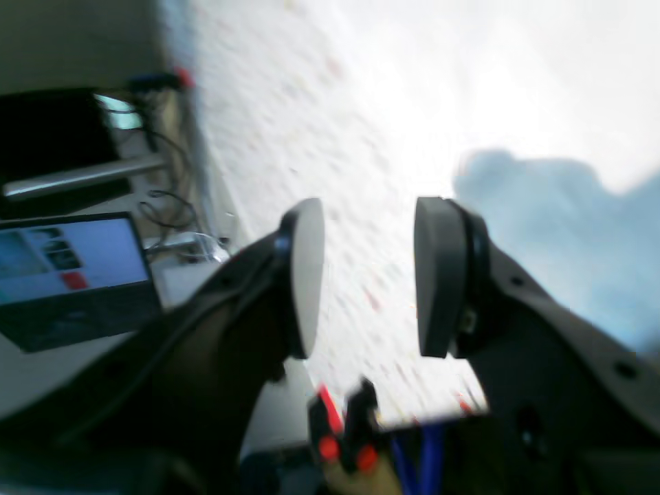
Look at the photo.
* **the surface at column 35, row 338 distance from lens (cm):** 131
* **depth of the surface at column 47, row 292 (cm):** 112
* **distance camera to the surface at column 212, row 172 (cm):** 75
